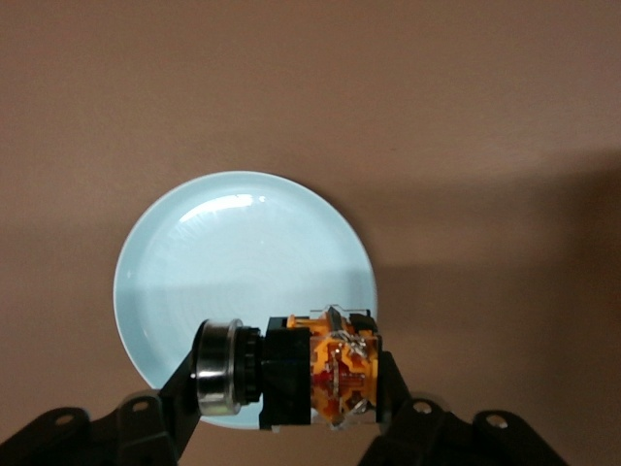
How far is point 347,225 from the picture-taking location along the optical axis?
258 mm

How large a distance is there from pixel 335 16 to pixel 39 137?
0.229 m

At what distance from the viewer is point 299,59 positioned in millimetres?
263

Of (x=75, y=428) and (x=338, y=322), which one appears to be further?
(x=338, y=322)

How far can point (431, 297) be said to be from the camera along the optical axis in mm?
282

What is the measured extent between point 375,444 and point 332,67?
24.2cm

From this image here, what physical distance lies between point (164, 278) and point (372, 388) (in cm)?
19.5

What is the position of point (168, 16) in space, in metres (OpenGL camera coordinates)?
(-0.101, 0.154, -0.260)

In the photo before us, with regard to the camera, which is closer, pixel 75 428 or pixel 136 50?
pixel 75 428

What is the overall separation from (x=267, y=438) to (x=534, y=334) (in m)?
0.222

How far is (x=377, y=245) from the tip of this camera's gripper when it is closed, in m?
0.139

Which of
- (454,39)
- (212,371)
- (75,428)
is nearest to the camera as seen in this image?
(75,428)

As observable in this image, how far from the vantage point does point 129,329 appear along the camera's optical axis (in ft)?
0.887

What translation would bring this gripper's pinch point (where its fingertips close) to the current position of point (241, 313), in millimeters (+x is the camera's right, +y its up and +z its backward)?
(-43, 6, -113)

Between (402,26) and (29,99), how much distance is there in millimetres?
269

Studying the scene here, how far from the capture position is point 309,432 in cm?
29.5

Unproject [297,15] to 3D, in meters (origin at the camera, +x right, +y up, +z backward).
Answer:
(-0.011, 0.154, -0.259)

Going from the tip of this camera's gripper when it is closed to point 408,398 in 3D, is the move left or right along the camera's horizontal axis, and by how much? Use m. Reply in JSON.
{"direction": "right", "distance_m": 0.041}

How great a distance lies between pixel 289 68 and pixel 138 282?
7.36 inches

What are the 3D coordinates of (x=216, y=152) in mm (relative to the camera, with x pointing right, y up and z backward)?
(-70, 61, -271)

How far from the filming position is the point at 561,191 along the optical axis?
0.891 feet

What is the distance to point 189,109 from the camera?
26.7cm

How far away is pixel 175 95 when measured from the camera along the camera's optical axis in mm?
266

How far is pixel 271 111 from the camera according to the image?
0.876 feet

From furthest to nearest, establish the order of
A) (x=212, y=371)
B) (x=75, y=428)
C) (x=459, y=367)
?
(x=459, y=367)
(x=212, y=371)
(x=75, y=428)

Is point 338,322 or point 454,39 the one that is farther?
point 454,39

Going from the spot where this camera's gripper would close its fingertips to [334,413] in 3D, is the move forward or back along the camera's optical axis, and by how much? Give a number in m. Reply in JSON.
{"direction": "back", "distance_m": 0.034}
